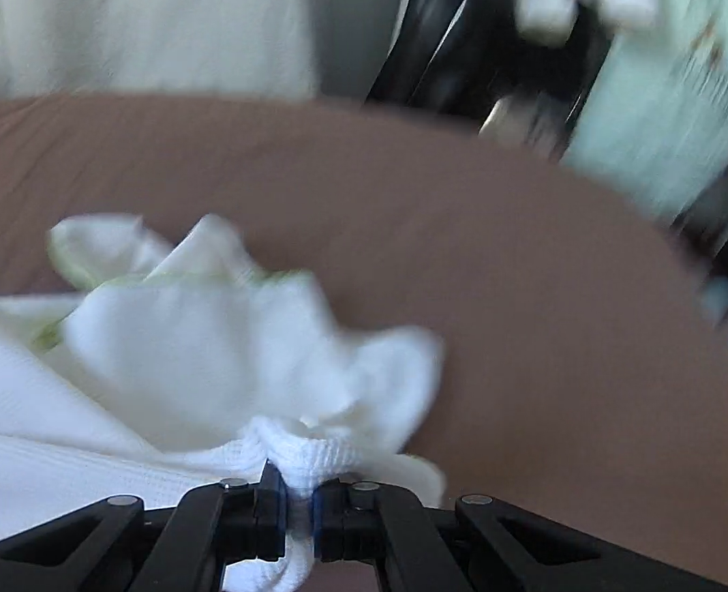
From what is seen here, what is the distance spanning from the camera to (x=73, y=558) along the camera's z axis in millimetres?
57

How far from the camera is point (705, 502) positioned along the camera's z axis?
1.010 feet

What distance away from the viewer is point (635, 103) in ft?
2.622

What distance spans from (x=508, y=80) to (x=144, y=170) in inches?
29.02

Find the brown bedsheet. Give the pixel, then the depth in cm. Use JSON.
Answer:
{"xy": [512, 286], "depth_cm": 41.9}

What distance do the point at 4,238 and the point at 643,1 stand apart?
0.869 metres

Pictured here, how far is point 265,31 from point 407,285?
0.538 meters

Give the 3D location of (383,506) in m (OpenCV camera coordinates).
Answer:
(0.004, 0.039, 0.088)

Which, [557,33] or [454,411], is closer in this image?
[454,411]

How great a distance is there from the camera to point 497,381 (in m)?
0.341

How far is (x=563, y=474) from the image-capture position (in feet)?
0.986

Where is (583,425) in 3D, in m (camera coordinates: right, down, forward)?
(0.161, 0.089, 0.332)

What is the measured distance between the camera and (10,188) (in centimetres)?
38.3

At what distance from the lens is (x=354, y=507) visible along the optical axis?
0.317 feet

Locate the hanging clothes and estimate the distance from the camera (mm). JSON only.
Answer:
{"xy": [669, 101], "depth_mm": 789}

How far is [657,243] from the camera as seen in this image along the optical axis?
0.569 m

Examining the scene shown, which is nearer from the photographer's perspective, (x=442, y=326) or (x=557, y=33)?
(x=442, y=326)

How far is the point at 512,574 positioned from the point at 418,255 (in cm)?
36.2

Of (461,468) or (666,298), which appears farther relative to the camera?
(666,298)
